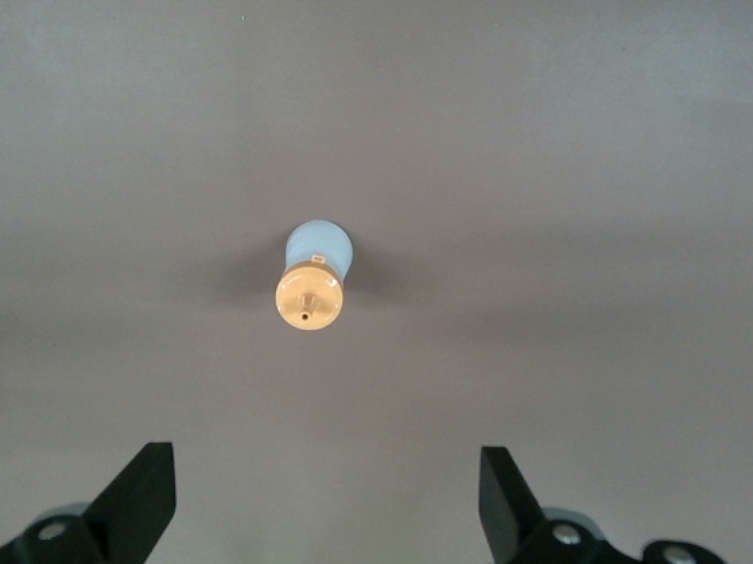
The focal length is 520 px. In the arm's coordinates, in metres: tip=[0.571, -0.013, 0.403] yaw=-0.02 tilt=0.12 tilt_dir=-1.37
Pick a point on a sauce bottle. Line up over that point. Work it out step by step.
Sauce bottle: pixel (311, 283)
Going straight down, the gripper lands at: (340, 242)
Error right in the picture ≈ -0.022 m
Error up in the picture ≈ -0.011 m
Picture right, in the arm's axes = (cos(yaw), sin(yaw)) = (cos(-0.02), sin(-0.02)) = (1.000, -0.020)
Picture up, in the arm's axes = (-sin(yaw), cos(yaw)) = (0.020, 1.000)
Move = error right * picture right + error up * picture up = -0.022 * (1.000, -0.020) + (-0.011) * (0.020, 1.000) = (-0.022, -0.011) m
Goal = tip + move = (0.571, -0.013) + (-0.022, -0.011) = (0.549, -0.024) m
Distance to move = sqrt((-0.022)^2 + (-0.011)^2) = 0.025 m
Lined up before moving (within 0.02 m)? 0.025 >= 0.02, so no
